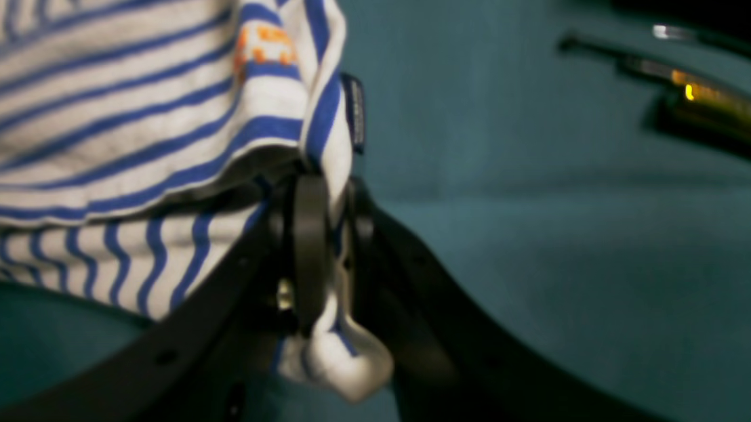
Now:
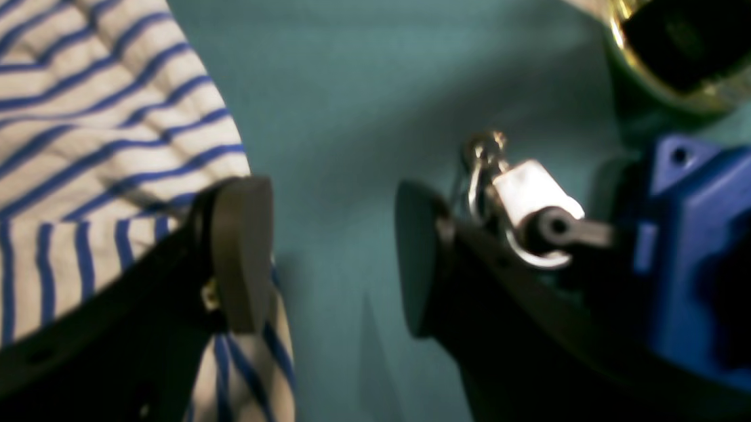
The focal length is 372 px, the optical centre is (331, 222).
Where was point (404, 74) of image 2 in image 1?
out of view
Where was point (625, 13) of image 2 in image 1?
out of view
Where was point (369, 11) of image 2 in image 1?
out of view
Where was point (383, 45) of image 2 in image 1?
out of view
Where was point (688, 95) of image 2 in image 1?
out of view
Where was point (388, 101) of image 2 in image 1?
out of view
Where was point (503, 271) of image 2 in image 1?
on the gripper
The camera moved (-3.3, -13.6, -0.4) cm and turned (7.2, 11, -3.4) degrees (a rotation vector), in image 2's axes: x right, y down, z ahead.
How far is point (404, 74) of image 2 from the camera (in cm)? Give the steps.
Match in image 1: out of view, so can't triangulate
Estimated depth: about 18.1 cm
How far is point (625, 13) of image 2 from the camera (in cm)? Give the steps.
Match in image 1: out of view, so can't triangulate
Estimated depth: about 16.7 cm
